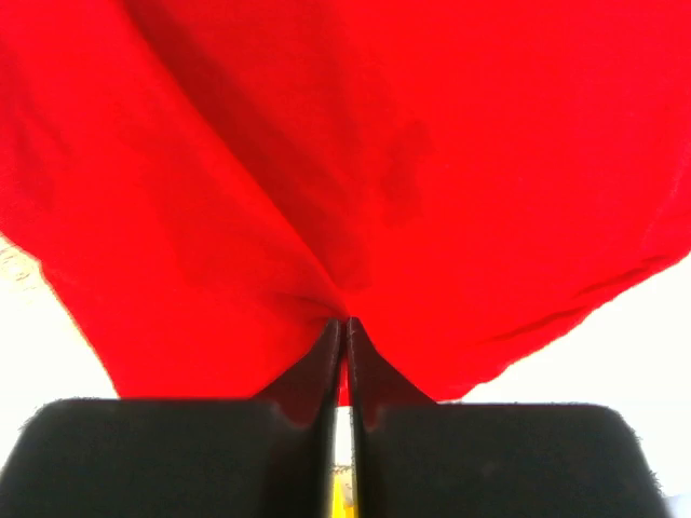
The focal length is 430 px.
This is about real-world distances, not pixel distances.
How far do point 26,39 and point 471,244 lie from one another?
188 millimetres

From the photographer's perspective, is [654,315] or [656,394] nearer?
[654,315]

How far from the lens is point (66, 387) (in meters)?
0.219

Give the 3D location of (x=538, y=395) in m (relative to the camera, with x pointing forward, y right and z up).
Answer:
(0.280, 0.128, -0.087)

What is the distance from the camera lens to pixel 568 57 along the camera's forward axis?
165 mm

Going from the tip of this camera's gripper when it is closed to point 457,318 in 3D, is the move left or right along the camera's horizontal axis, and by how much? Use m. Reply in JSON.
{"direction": "right", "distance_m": 0.059}

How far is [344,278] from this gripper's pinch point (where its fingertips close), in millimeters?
57

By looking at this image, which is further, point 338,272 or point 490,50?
point 338,272

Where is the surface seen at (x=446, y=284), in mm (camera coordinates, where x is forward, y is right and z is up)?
(211, 50, -10)

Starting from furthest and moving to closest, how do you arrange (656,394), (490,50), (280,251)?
1. (656,394)
2. (280,251)
3. (490,50)

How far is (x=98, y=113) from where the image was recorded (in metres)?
0.150

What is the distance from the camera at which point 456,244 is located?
0.663 feet

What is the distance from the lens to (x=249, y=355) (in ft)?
0.709

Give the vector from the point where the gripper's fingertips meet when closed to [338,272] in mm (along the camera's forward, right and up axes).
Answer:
(53, -2, 15)

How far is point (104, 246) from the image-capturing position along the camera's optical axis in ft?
0.576

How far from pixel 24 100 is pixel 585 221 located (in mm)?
237

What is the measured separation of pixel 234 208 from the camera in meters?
0.175

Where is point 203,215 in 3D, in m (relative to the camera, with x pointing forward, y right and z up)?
(0.176, -0.059, 0.020)

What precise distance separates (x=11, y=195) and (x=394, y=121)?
151 millimetres

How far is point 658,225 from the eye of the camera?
8.20 inches

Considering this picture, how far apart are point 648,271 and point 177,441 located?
0.844 ft

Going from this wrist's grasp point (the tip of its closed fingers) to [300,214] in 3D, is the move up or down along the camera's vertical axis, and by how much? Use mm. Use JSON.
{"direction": "up", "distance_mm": 41}

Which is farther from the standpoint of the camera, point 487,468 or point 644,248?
point 644,248

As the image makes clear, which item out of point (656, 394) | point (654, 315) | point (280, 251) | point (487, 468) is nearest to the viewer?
point (487, 468)

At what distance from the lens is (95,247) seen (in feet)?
0.574

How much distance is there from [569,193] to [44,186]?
0.222m

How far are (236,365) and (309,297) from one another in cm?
5.6
